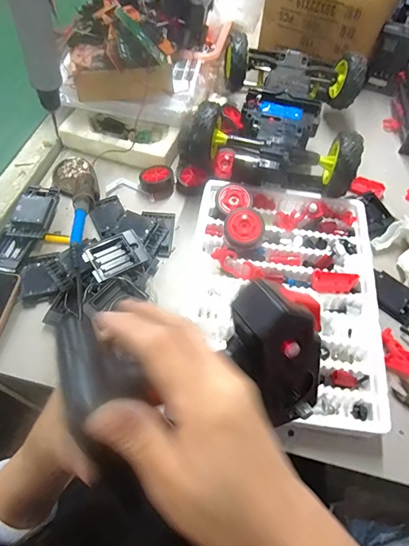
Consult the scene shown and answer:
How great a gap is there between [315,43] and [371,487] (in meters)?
0.862

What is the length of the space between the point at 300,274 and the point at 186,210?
0.705ft

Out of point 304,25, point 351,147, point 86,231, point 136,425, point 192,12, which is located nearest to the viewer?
point 136,425

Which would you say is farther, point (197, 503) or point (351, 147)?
point (351, 147)

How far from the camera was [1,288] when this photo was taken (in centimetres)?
49.5

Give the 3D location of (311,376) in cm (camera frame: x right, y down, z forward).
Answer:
(8.6, 8.4, 29.0)

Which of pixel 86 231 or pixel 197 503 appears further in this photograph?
pixel 86 231

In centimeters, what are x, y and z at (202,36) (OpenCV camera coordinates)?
(-0.4, -47.3, 72.1)

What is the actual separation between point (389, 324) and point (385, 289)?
50 mm

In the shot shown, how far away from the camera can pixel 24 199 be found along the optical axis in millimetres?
559

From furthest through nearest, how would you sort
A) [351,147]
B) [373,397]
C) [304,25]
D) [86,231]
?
[304,25] > [86,231] > [351,147] > [373,397]

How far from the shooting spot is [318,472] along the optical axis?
0.663m

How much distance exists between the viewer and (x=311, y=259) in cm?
51.8

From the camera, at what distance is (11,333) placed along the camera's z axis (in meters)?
0.478

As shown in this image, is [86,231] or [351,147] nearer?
[351,147]

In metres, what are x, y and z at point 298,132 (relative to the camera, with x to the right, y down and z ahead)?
(0.148, -0.222, 0.567)

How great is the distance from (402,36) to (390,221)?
1.278 feet

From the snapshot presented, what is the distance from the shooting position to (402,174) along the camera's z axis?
662 millimetres

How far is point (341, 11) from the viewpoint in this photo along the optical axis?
2.208 feet

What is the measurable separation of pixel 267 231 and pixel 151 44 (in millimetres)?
346

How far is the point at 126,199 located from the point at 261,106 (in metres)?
0.279

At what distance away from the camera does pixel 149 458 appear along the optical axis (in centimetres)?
16.2

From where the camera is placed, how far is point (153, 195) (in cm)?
59.8
